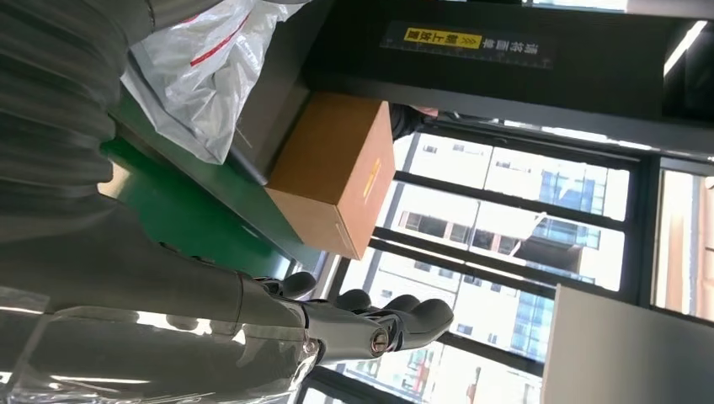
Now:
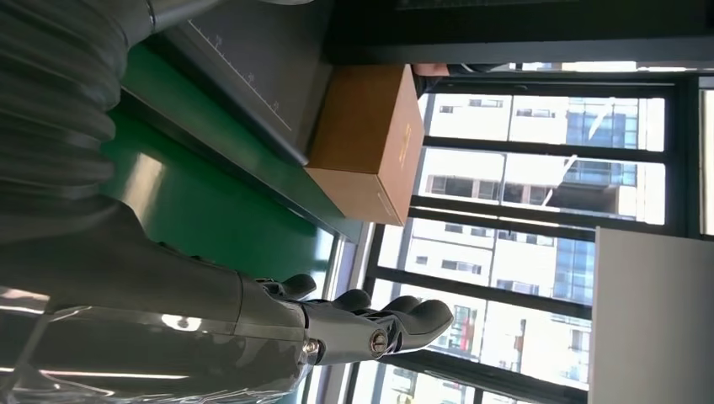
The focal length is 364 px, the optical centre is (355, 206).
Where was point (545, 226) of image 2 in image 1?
[509, 277]
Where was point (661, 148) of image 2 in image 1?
[622, 218]
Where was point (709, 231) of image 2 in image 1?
[658, 302]
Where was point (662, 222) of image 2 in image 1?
[617, 288]
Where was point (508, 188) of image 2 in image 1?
[478, 235]
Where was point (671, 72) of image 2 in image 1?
[638, 149]
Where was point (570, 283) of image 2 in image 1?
[527, 336]
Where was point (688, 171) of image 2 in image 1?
[644, 243]
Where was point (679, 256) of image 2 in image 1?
[630, 324]
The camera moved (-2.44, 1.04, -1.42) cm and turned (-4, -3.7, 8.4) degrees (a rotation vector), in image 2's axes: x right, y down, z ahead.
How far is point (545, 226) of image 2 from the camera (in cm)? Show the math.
In image 1: (509, 277)
Lens distortion: small
Corrected for the turn = (509, 277) rotated by (4, 3.7, -8.4) degrees = (543, 227)
Disparity in x = 543 − 545 = -2 px, too small to triangulate
Depth by eye ≈ 251.5 cm
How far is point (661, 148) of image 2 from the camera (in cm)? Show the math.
In image 1: (622, 218)
Lens distortion: small
Corrected for the turn = (622, 218) rotated by (4, 3.7, -8.4) degrees = (658, 149)
Disparity in x = 658 − 661 = -3 px, too small to triangulate
Depth by eye ≈ 240.7 cm
